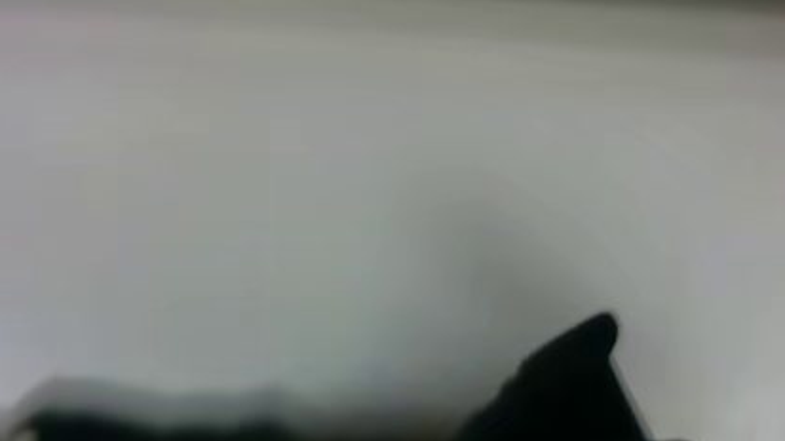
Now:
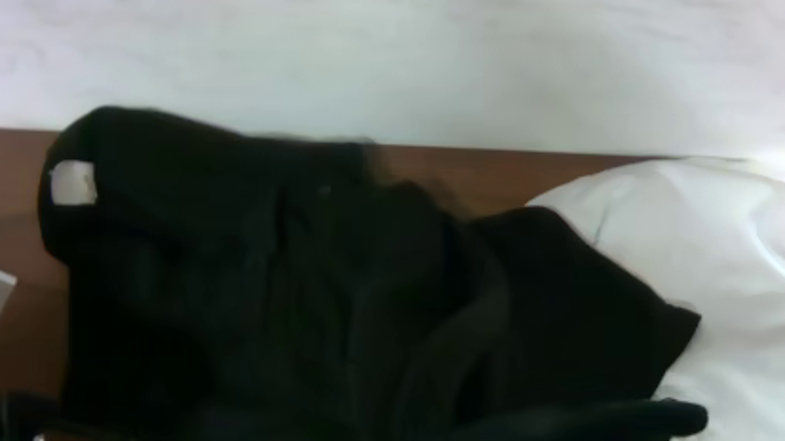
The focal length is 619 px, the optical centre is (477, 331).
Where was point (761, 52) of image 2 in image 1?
[695, 338]
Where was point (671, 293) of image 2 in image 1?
out of view
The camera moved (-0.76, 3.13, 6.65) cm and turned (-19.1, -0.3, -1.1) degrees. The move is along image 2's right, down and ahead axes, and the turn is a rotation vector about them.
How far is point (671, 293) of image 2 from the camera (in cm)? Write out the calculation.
Match in image 1: out of view, so can't triangulate
Depth by eye ≈ 46.2 cm
